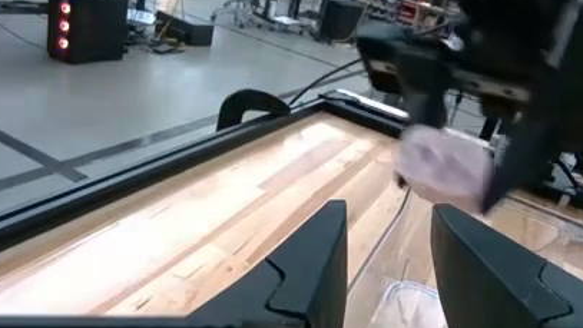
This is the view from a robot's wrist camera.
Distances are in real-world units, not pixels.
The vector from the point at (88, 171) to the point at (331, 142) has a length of 1.909 metres.
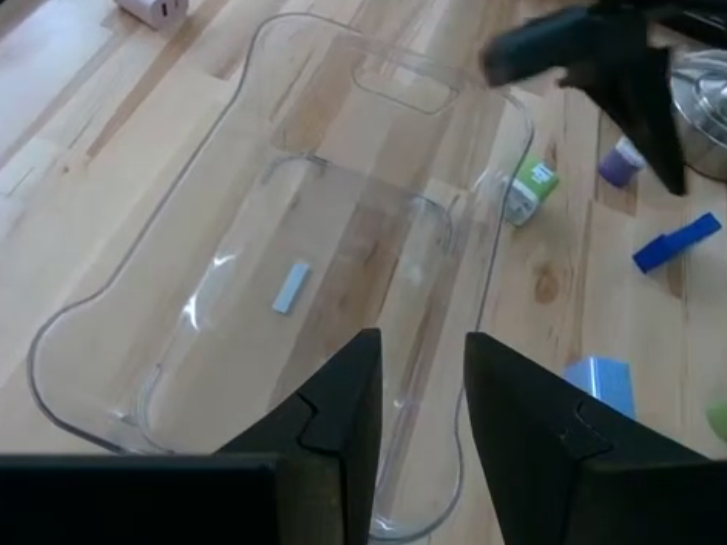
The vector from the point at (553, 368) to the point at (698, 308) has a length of 0.146 metres.
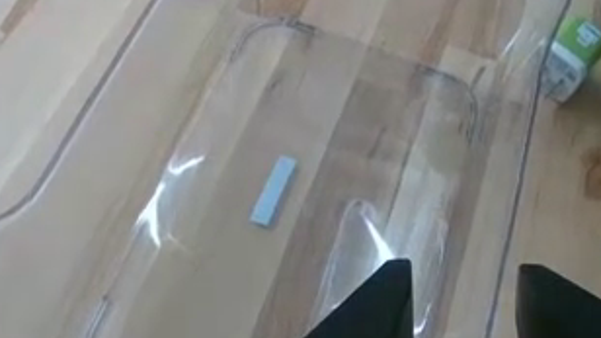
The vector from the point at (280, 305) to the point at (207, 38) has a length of 0.162 metres.
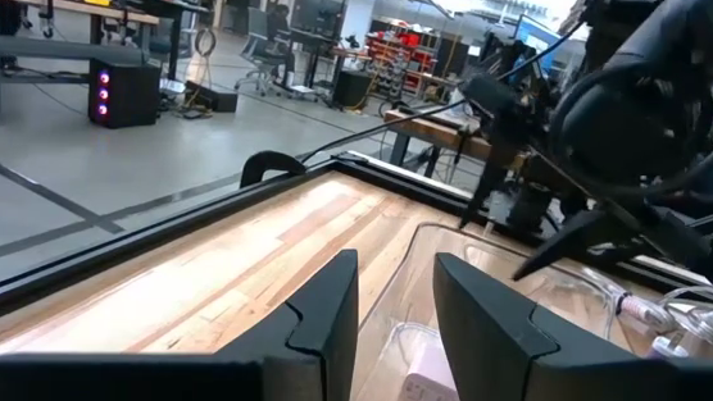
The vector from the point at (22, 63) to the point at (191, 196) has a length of 2.412 metres.
